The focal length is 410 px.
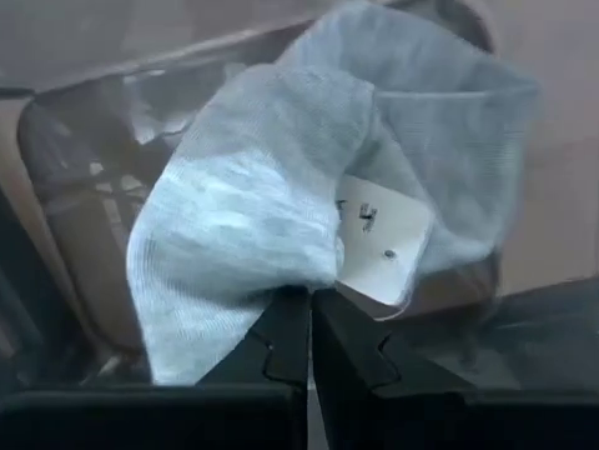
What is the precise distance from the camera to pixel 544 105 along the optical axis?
14.3cm

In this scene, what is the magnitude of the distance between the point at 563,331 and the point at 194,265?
157 mm

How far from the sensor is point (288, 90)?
4.15 inches

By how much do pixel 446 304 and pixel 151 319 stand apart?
0.12 metres

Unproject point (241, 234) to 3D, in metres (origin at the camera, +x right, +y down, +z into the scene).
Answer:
(-0.015, 0.002, 0.102)

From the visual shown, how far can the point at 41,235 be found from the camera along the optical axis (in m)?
0.17

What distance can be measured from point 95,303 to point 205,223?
114mm

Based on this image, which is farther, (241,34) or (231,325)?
(241,34)

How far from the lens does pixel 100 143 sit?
0.16 m

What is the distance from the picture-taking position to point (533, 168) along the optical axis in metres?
0.15

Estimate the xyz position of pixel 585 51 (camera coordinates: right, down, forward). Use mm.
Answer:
(92, -56, 137)

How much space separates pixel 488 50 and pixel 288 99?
0.08 meters

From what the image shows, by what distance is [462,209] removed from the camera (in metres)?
0.12

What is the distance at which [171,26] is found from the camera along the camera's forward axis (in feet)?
0.46

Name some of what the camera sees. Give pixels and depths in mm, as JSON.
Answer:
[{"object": "soft white-grey knit cloth", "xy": [277, 214], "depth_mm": 103}]

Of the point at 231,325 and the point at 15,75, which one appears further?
the point at 15,75

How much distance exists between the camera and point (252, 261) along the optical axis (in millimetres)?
103
